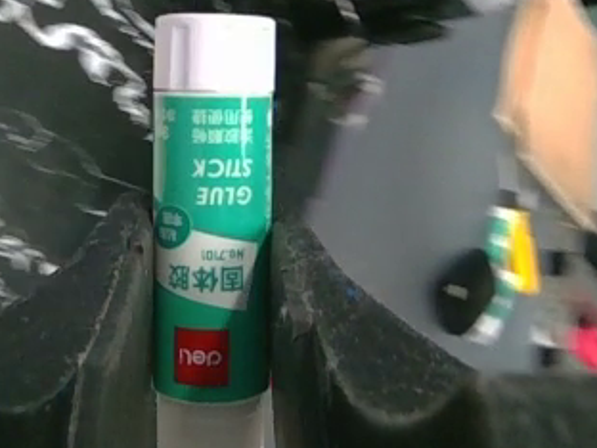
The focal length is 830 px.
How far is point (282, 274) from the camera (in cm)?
10.4
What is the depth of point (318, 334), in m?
0.083
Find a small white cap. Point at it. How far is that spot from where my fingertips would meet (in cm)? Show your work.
Where the fingertips would meet: at (211, 208), depth: about 14.9 cm
Small white cap: at (213, 48), depth: about 12.6 cm
Forward = object depth - fingertip depth = 12.6 - 14.9 = -2.3 cm
Right of the fingertips: about 0.1 cm
Down from the fingertips: about -2.7 cm
Straight-line distance = sqrt(forward^2 + right^2 + down^2) = sqrt((-2.3)^2 + 0.1^2 + (-2.7)^2) = 3.5 cm
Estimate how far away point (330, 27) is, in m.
0.579
